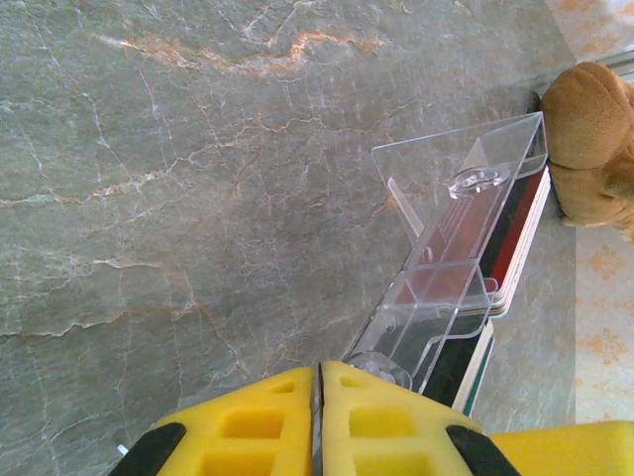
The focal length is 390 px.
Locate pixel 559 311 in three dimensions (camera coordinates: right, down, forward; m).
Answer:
(0.364, 0.107, 0.569)

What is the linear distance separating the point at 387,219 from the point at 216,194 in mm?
130

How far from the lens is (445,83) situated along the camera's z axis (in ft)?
1.056

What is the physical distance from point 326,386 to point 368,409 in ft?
0.033

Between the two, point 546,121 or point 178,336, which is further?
point 546,121

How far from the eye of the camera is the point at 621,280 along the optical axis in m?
0.656

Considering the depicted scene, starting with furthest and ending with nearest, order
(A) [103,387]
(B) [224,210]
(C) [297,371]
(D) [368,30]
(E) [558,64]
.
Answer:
1. (E) [558,64]
2. (D) [368,30]
3. (B) [224,210]
4. (A) [103,387]
5. (C) [297,371]

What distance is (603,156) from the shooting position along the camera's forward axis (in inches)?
18.21

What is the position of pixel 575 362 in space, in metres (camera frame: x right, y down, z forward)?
(0.433, 0.203, 0.636)

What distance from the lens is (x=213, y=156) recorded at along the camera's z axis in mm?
167

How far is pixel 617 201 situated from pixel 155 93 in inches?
22.40

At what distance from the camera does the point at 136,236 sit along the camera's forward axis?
5.67 inches

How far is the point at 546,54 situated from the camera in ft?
1.779

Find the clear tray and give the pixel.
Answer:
(451, 248)

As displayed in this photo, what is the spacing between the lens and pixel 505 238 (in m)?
0.158

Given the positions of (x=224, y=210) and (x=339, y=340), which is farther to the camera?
(x=339, y=340)

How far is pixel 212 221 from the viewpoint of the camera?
0.547 ft

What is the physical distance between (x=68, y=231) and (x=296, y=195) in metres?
0.105

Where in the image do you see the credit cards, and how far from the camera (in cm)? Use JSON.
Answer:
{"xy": [517, 243], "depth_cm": 15.5}
